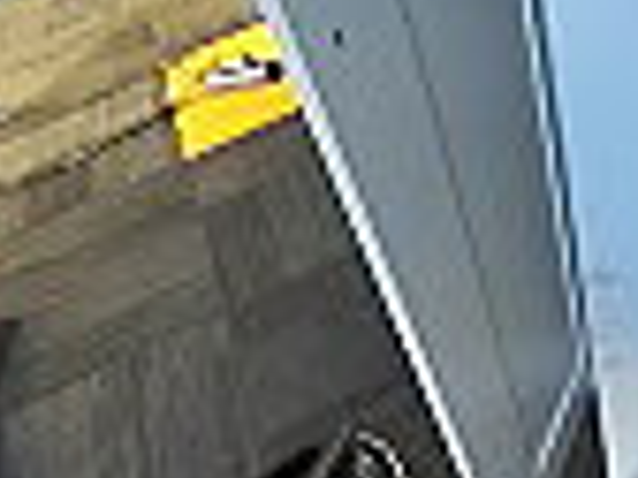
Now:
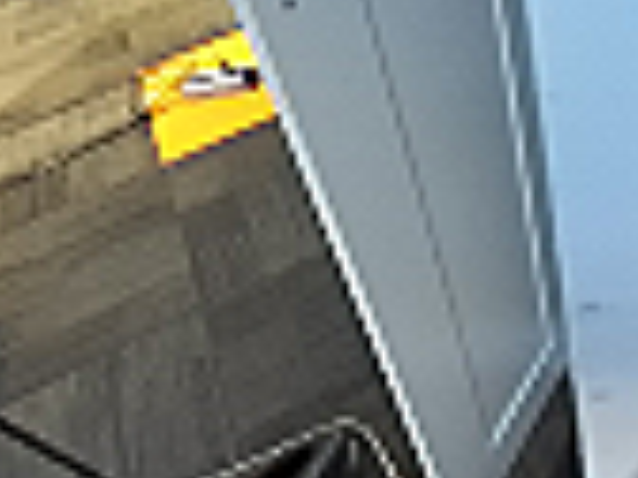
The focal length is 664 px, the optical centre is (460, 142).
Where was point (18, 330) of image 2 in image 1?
[41, 328]
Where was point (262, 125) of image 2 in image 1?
[285, 117]
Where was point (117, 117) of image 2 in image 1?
[141, 110]
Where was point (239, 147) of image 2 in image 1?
[261, 141]
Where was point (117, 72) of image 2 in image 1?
[141, 64]
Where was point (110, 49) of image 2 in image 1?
[134, 41]
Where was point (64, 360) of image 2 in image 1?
[87, 359]
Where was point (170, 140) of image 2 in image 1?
[194, 133]
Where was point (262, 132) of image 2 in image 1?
[284, 125]
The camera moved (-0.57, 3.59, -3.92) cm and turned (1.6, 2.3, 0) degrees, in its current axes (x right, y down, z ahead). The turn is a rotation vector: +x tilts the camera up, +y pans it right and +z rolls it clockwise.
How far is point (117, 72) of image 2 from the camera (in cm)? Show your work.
In image 1: (141, 64)
Lens distortion: small
Without the rotation = (141, 64) rotated by (-1.6, -2.3, 0) degrees = (109, 81)
Parallax in y = 81 - 72 = 9 px, too small to triangulate
Depth ≈ 228.7 cm
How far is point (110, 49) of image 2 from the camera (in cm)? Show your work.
In image 1: (134, 41)
Lens distortion: small
Without the rotation = (134, 41) rotated by (-1.6, -2.3, 0) degrees = (102, 58)
Parallax in y = 58 - 49 = 9 px, too small to triangulate
Depth ≈ 242.2 cm
